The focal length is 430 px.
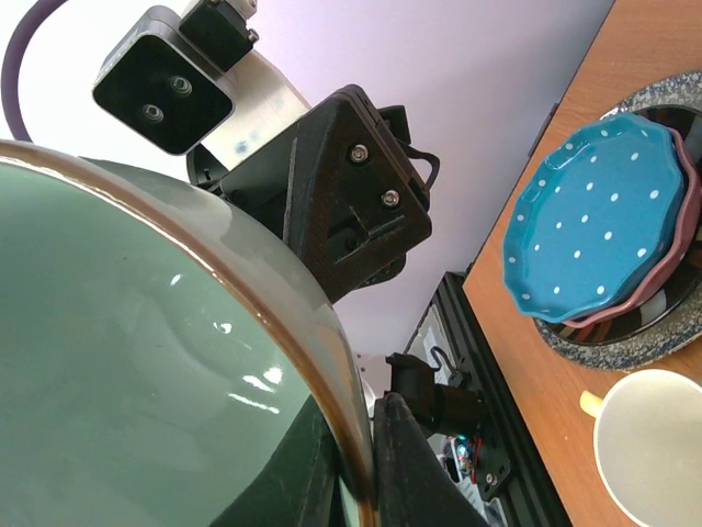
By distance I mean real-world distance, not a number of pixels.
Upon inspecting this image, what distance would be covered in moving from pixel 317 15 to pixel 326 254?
603mm

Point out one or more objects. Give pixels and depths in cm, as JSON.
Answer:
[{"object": "pink plate", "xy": [671, 258], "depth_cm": 30.4}]

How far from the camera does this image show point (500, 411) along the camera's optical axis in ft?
1.69

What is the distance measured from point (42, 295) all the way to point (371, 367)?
420 millimetres

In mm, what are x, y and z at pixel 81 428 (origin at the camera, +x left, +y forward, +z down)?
(79, 124, 49)

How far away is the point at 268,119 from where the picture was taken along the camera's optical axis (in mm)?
191

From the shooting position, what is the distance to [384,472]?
0.212ft

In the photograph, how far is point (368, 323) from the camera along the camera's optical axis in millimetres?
886

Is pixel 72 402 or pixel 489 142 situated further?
pixel 489 142

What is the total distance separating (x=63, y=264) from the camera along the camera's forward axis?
0.366 ft

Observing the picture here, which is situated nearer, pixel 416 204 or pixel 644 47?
pixel 416 204

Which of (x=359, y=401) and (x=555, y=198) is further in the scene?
(x=555, y=198)

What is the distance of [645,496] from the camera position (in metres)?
0.23

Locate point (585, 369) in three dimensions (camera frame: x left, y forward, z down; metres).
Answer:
(-0.230, 0.418, 0.106)

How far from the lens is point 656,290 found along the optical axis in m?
0.33

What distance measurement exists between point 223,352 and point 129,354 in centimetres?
2.8

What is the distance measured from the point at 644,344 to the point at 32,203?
392 millimetres

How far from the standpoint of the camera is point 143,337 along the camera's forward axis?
0.417ft
